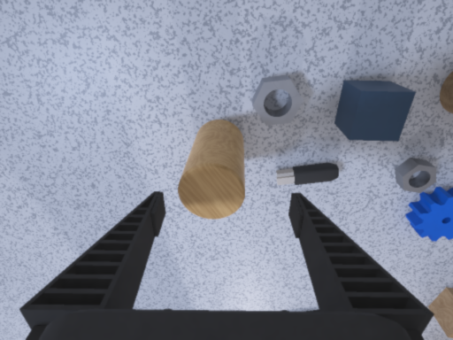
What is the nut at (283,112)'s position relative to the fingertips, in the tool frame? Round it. right: 4 centimetres, up: 3 centimetres, forward: 7 centimetres
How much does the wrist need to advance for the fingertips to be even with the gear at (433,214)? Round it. roughly 6 centimetres
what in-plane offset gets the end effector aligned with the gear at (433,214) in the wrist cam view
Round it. right: 18 centimetres, down: 6 centimetres
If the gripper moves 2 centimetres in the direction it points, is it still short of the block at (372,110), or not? yes
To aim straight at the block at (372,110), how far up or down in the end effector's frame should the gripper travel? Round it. up: 4 centimetres
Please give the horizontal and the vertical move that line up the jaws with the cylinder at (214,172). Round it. left: 1 centimetre, up: 2 centimetres
